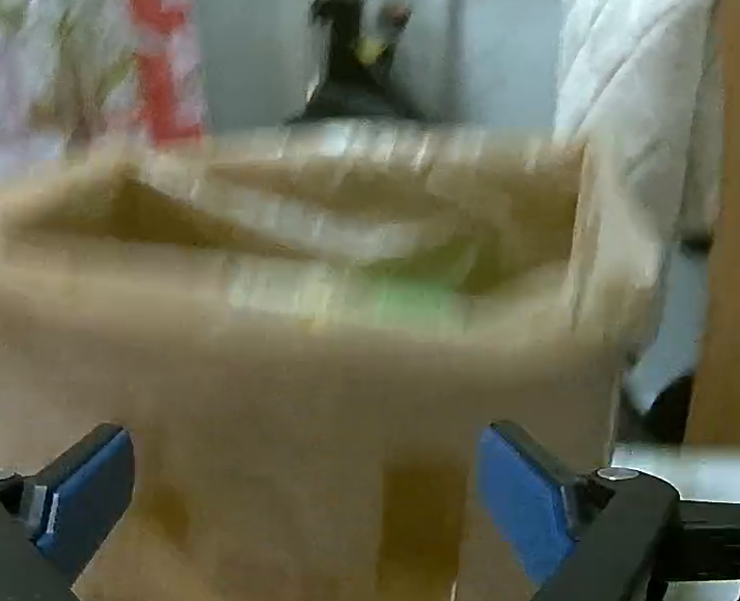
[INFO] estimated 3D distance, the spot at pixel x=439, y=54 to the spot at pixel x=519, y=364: 56.0 inches.
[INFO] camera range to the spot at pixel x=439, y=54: 60.8 inches.
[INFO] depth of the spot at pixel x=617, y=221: 10.5 inches.
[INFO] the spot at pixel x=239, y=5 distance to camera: 63.6 inches.
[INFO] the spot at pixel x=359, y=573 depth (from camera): 11.2 inches.
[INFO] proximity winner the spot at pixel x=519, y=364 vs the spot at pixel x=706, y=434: The spot at pixel x=519, y=364.
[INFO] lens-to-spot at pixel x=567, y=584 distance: 2.9 inches.
